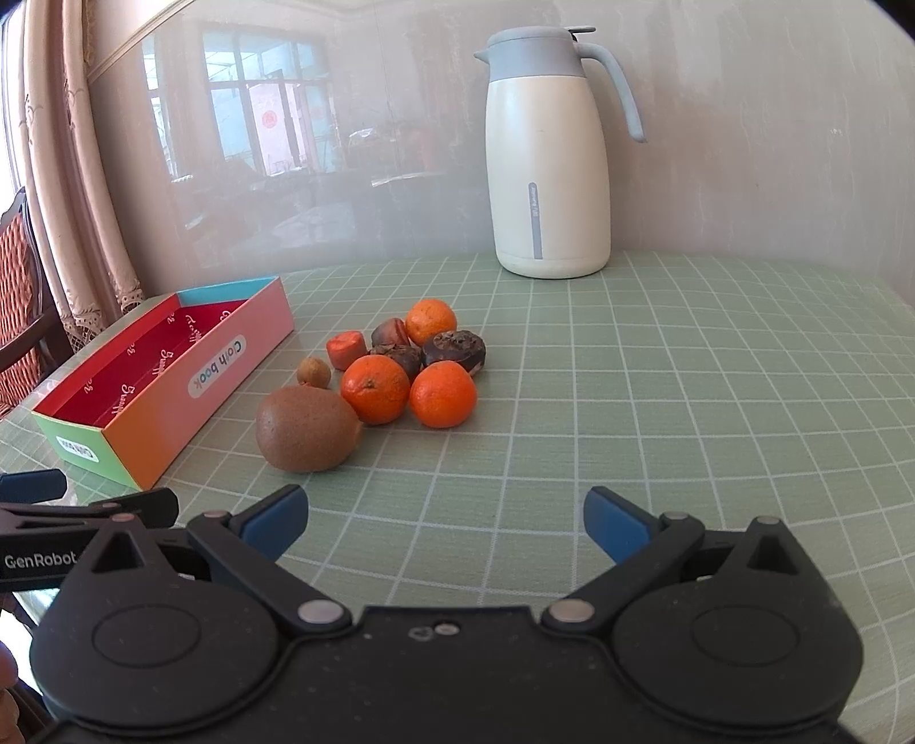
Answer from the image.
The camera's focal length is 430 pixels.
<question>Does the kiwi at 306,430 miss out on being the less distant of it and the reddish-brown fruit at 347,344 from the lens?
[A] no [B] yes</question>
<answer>A</answer>
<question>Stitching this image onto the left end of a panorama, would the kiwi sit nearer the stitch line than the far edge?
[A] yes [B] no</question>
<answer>B</answer>
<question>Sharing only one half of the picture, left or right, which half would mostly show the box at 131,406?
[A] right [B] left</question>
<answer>B</answer>
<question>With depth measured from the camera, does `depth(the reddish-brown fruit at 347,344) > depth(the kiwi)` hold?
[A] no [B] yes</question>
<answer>B</answer>
